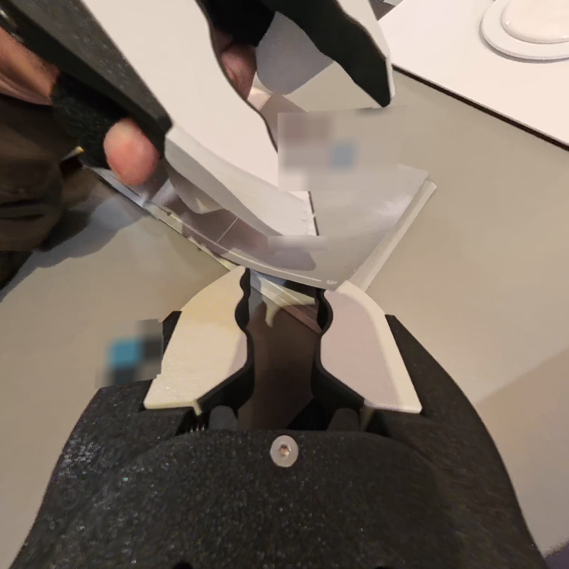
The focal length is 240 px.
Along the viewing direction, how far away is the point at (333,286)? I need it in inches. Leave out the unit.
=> 4.3
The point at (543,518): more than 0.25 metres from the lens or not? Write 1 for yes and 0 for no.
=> 0
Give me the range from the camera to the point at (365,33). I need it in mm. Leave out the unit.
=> 97
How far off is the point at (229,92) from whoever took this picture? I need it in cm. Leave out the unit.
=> 6.6
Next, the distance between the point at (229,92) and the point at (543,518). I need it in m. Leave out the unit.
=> 0.204
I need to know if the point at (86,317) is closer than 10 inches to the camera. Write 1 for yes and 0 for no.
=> 1
